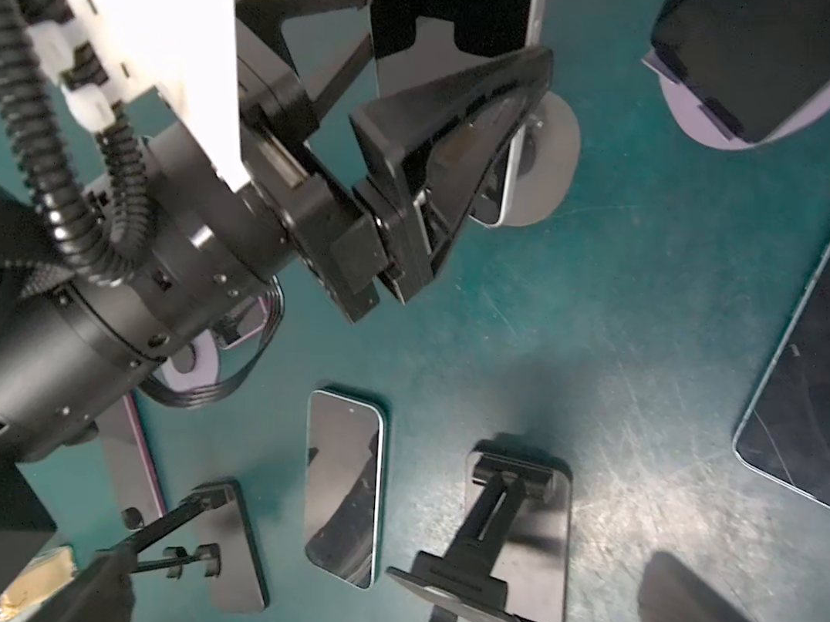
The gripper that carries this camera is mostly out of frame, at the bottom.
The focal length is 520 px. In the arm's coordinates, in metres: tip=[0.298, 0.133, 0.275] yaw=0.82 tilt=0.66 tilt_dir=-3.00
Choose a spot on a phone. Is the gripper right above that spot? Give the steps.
Phone: at (346, 425)
Going straight down, the gripper lands at: (604, 353)
Gap right in the image: about -0.190 m
Gap up in the image: about -0.073 m
Image right, in the arm's axes = (cos(yaw), sin(yaw)) = (cos(0.82), sin(0.82)) = (0.682, 0.731)
Image up, in the arm's axes = (-sin(yaw), cos(yaw)) = (-0.731, 0.682)
Move = gap right * image right + gap up * image up = -0.190 * (0.682, 0.731) + (-0.073) * (-0.731, 0.682) = (-0.076, -0.189) m
New position = tip + move = (0.298, 0.133) + (-0.076, -0.189) = (0.222, -0.056) m
Distance to move = sqrt((-0.076)^2 + (-0.189)^2) = 0.204 m
Lined up (within 0.02 m)? 0.204 >= 0.02, so no
